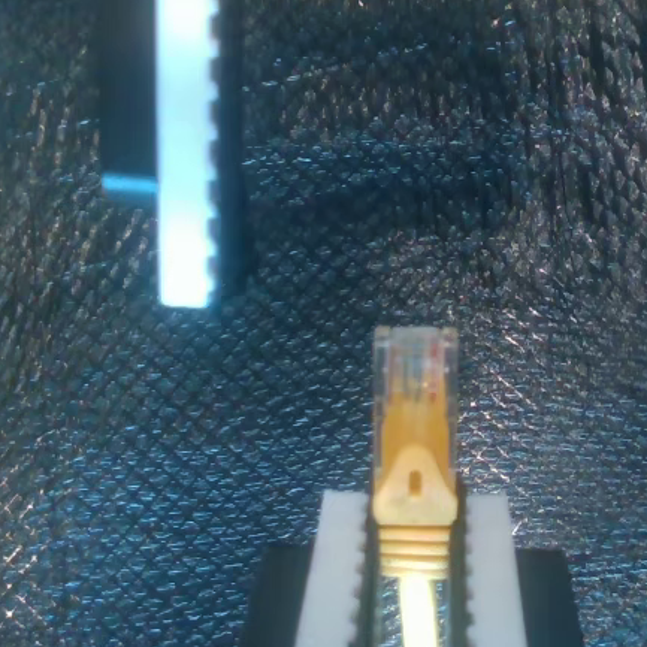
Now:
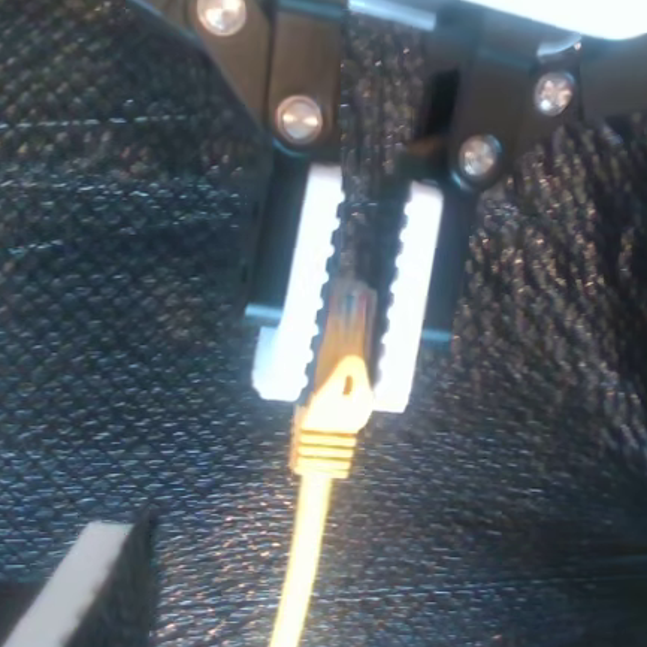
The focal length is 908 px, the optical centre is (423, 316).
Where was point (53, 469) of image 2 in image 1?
[257, 462]
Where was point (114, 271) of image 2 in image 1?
[289, 246]
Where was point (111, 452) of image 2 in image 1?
[312, 437]
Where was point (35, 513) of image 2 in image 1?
[245, 509]
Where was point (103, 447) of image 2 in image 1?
[304, 433]
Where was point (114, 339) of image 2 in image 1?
[299, 320]
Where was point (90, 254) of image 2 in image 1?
[262, 232]
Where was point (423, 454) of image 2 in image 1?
out of view
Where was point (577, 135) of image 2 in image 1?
out of view
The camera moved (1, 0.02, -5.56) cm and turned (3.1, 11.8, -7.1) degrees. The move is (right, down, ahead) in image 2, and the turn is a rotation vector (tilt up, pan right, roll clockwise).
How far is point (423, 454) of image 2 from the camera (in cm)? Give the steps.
In image 1: out of view, so can't triangulate
Depth ≈ 50.8 cm
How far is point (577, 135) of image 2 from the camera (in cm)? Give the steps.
In image 1: out of view, so can't triangulate
Depth ≈ 54.2 cm
